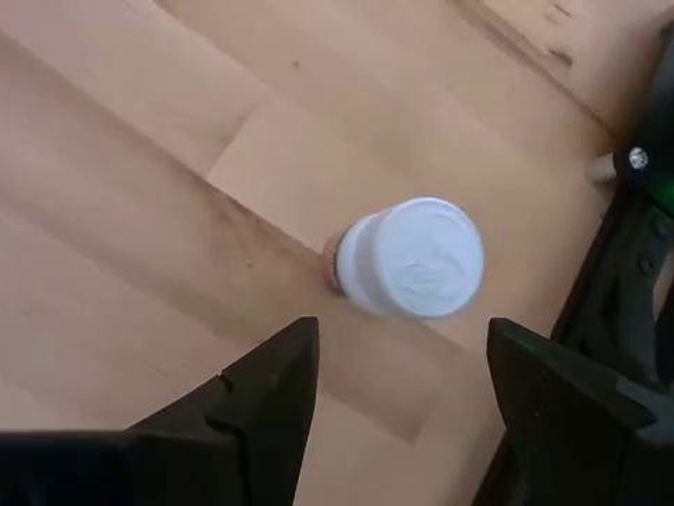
The point at (626, 479) sits 5.6 centimeters from the camera.
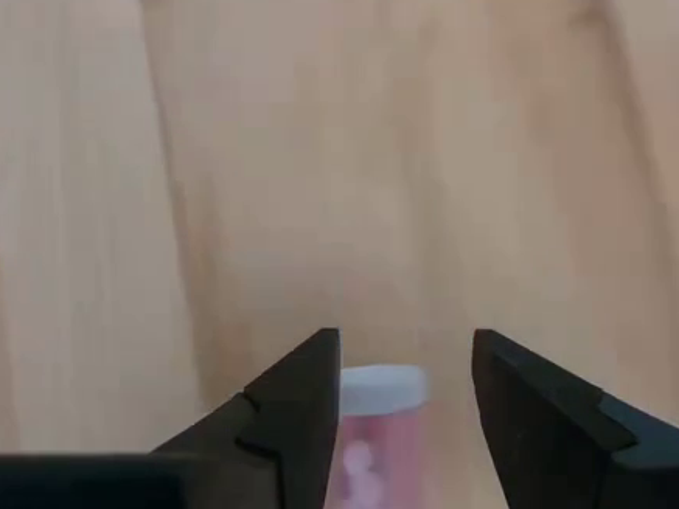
The point at (434, 169) sits 14.2 centimeters from the camera.
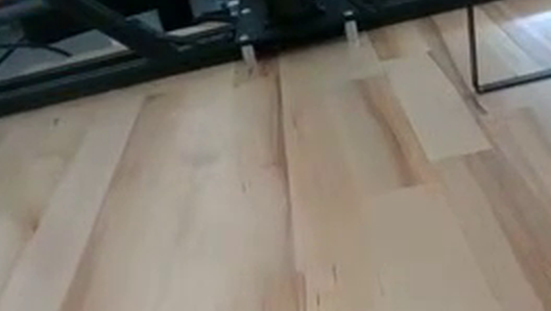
The point at (510, 9) sits 66.3 centimeters from the camera.
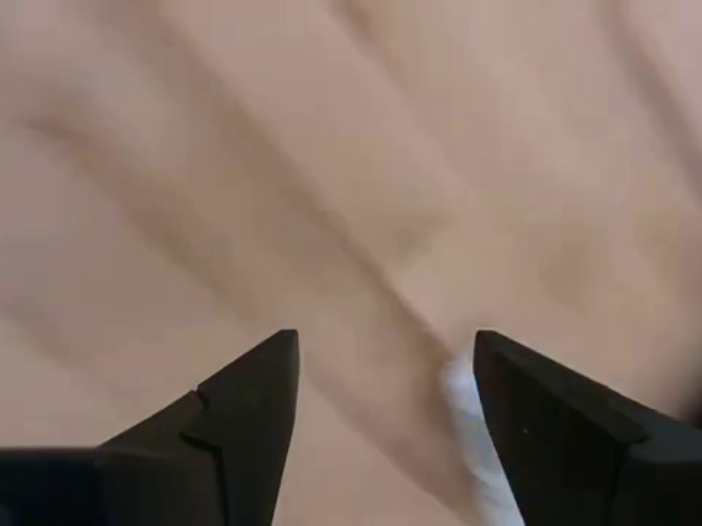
The point at (66, 162) sits 13.4 centimeters from the camera.
